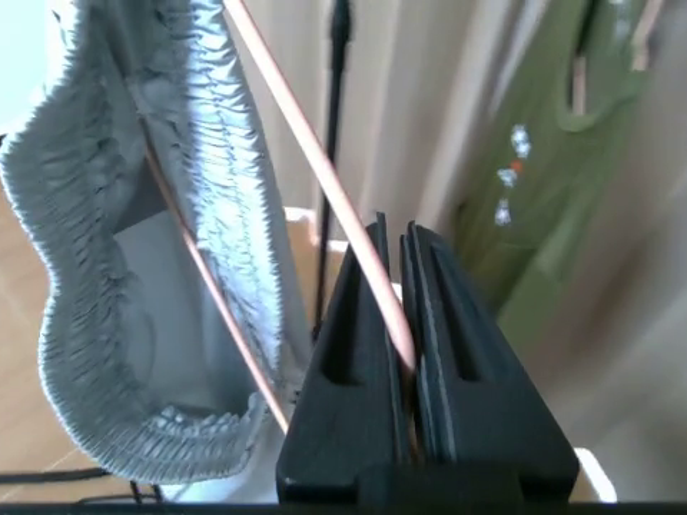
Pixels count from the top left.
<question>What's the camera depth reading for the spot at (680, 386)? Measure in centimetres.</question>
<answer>Estimated at 74.4 cm.</answer>
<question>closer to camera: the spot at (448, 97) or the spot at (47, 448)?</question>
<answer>The nearer one is the spot at (448, 97).</answer>
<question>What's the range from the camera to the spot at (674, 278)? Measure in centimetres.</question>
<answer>64.4 cm from the camera.</answer>
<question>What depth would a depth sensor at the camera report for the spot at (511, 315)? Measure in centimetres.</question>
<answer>35.3 cm, roughly.</answer>
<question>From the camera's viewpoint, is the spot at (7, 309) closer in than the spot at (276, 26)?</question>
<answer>no</answer>
